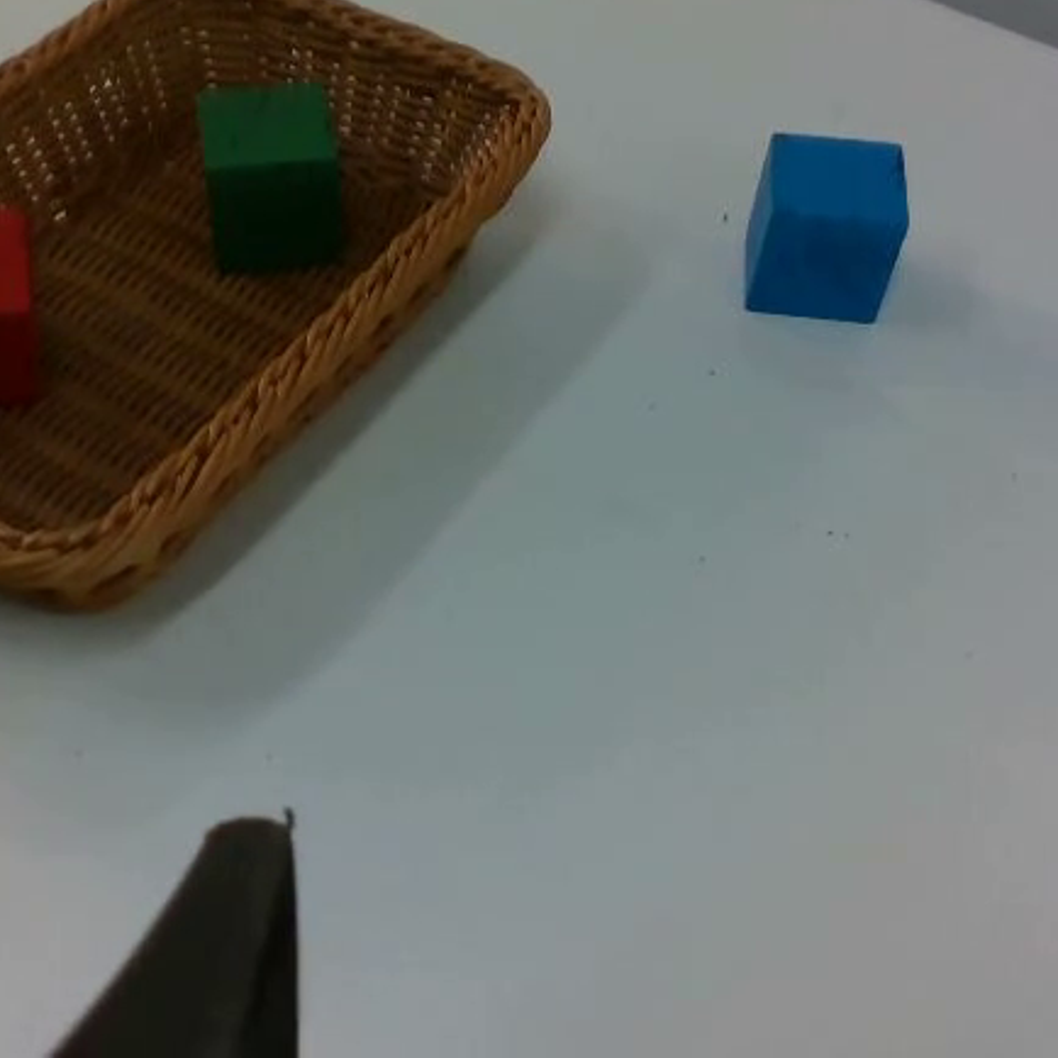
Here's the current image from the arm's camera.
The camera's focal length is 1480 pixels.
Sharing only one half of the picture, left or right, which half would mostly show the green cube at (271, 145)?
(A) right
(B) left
(B) left
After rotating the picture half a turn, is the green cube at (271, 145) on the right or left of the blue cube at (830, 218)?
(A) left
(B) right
(B) right
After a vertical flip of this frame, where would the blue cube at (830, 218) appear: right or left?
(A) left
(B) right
(B) right
